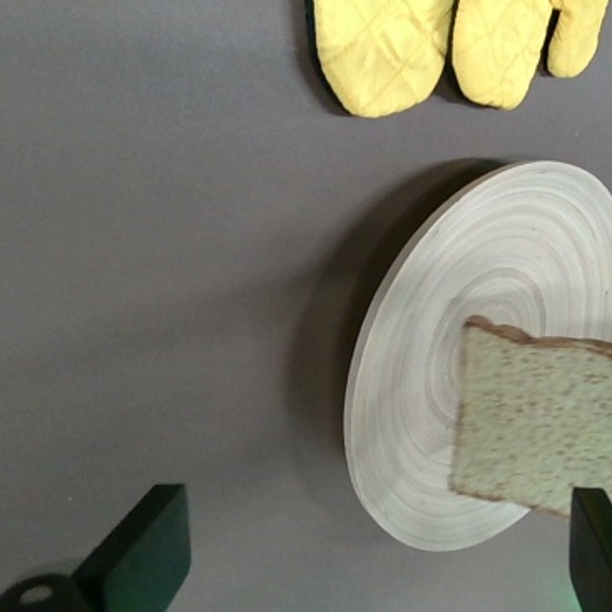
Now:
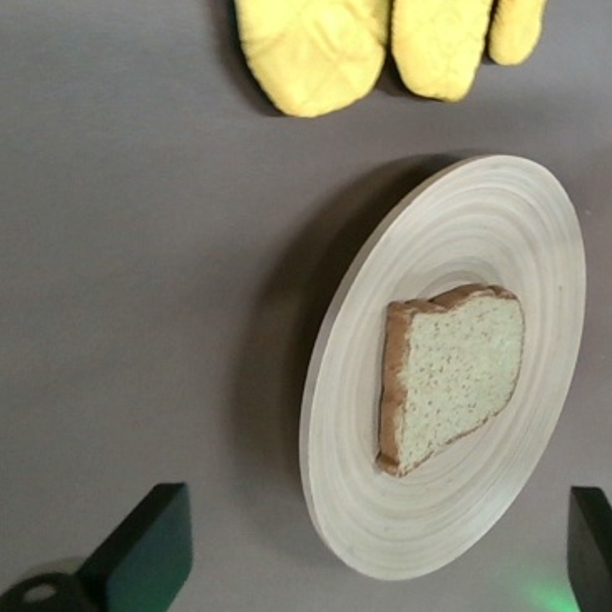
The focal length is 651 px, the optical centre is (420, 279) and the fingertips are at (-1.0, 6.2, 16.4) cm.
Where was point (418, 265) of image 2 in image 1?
[466, 258]
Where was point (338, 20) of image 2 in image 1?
[403, 32]
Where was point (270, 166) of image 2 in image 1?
[335, 159]
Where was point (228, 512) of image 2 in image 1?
[280, 470]
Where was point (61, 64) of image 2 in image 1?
[165, 64]
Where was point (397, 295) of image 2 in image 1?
[444, 286]
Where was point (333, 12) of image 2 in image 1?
[399, 25]
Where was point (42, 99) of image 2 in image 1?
[148, 93]
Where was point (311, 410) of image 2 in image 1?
[356, 379]
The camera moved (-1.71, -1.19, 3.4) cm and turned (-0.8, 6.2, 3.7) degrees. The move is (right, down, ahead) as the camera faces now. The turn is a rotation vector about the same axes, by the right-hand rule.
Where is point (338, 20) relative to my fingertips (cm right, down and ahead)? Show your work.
Match in image 1: (403, 32)
Lens distortion: small
Without the rotation = (403, 32) rotated by (0.8, -6.2, -3.7) degrees = (315, 23)
Disparity in x = 315 − 338 = -23 px
Pixels from centre = 315 − 420 = -105 px
Depth = (focal length × move right − pixels from centre × move ahead) ÷ disparity = (651 × (-1.71) − (-105) × 3.4) ÷ (-23) = (-1113.21 − (-357)) ÷ (-23) = -756.21 ÷ (-23) = 32.9 cm
Right of the camera = (x − centre x) × depth ÷ focal length = (338 − 420) × 32.9 ÷ 651 = -4.1 cm
Down from the camera = (y − centre y) × depth ÷ focal length = (20 − 279) × 32.9 ÷ 651 = -13.1 cm
From the fingertips = (right, down, depth) − fingertips = (-4.1, -13.1, 32.9) − (-1.0, 6.2, 16.4) = (-3.1, -19.3, 16.5) cm
Between the fingers? no
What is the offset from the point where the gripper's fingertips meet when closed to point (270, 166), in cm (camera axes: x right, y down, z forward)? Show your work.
Match in image 1: (335, 159)
Lens distortion: small
Without the rotation = (335, 159) rotated by (0.8, -6.2, -3.7) degrees = (254, 155)
Disparity in x = 254 − 270 = -16 px
Pixels from centre = 254 − 420 = -166 px
Depth = (focal length × move right − pixels from centre × move ahead) ÷ disparity = (651 × (-1.71) − (-166) × 3.4) ÷ (-16) = (-1113.21 − (-564.4)) ÷ (-16) = -548.81 ÷ (-16) = 34.3 cm
Right of the camera = (x − centre x) × depth ÷ focal length = (270 − 420) × 34.3 ÷ 651 = -7.9 cm
Down from the camera = (y − centre y) × depth ÷ focal length = (166 − 279) × 34.3 ÷ 651 = -6.0 cm
From the fingertips = (right, down, depth) − fingertips = (-7.9, -6.0, 34.3) − (-1.0, 6.2, 16.4) = (-6.9, -12.2, 17.9) cm
Between the fingers? no
